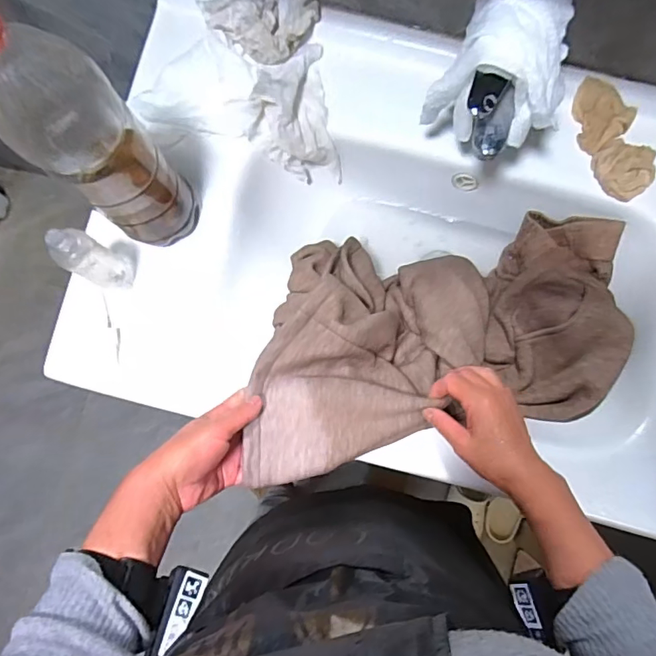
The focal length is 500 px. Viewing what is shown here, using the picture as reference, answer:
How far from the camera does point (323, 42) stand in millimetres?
604

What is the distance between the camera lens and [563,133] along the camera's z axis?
565 mm

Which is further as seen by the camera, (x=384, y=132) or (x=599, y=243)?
(x=384, y=132)

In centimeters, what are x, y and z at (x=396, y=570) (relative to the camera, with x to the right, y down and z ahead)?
(4.9, 17.2, 33.6)

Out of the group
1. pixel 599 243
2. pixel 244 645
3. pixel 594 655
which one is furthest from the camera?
pixel 599 243

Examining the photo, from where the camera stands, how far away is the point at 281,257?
64.9 centimetres

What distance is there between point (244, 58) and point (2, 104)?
31.8cm

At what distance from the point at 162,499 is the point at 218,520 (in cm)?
100.7

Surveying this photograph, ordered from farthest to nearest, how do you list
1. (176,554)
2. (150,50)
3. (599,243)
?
1. (176,554)
2. (150,50)
3. (599,243)

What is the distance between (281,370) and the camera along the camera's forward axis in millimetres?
520

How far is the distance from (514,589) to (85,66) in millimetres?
532

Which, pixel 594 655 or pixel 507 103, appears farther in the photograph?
pixel 507 103

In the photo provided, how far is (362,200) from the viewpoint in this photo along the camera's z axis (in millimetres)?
684

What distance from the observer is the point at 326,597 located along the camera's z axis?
1.027ft

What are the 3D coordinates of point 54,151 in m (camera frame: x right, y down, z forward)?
(-0.195, -0.124, 0.396)

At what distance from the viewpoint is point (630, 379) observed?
0.531 m

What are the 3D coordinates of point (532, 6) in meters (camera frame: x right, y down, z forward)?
(0.162, -0.250, 0.407)

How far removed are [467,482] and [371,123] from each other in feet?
1.440

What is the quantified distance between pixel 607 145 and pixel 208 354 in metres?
0.496

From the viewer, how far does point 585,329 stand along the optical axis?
0.538 metres

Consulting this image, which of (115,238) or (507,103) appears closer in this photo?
(507,103)

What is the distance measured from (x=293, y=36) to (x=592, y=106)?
335 mm

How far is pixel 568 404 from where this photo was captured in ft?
1.809
